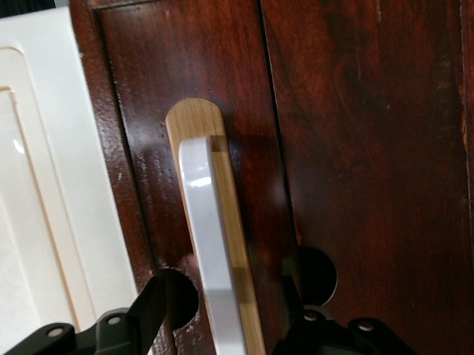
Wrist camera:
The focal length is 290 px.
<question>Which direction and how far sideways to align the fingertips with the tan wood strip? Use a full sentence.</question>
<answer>The horizontal offset in the image from the tool tip to the tan wood strip is 1.1 centimetres to the left.</answer>
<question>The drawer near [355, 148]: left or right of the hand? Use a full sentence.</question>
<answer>The side of the gripper that the drawer is on is the right.</answer>
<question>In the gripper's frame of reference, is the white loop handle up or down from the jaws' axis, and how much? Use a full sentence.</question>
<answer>The up/down move of the end effector in its own frame that lines it up with the white loop handle is 3.0 centimetres up.</answer>
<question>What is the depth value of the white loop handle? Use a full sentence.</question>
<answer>The camera is separated from the white loop handle by 12.7 centimetres.</answer>
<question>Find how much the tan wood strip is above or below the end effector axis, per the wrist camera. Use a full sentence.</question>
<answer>On the wrist cam picture, the tan wood strip is away from where the fingers aim, vertically, by 8.6 centimetres up.</answer>
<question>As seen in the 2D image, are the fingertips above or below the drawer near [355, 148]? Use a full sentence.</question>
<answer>In the 2D image, the fingertips are below the drawer near [355, 148].</answer>
